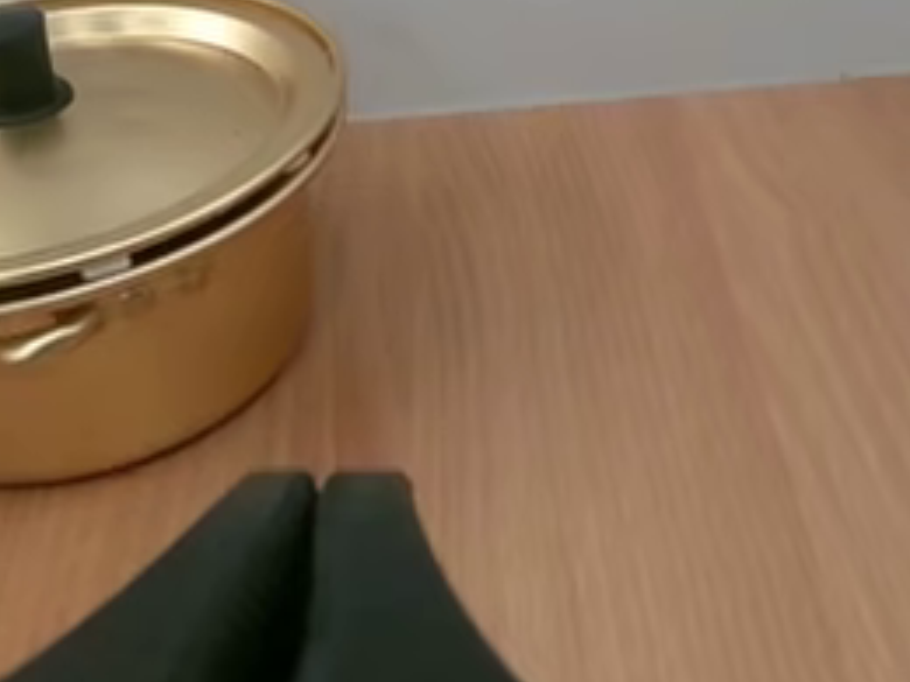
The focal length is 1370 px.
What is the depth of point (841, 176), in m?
0.442
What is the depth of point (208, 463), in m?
0.347
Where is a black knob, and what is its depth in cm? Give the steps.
Location: (8, 47)
Endpoints: (1, 7), (25, 123)
Size in the image = √((25 - 1)² + (123 - 7)²) = 118 px
Real size ≈ 3.1 cm
Distance from the camera = focal length × real size / size in the image = 1370 × 3.1 / 118 = 36.0 cm
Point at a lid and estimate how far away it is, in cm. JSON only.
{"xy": [33, 138], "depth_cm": 34.7}
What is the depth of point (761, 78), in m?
0.502
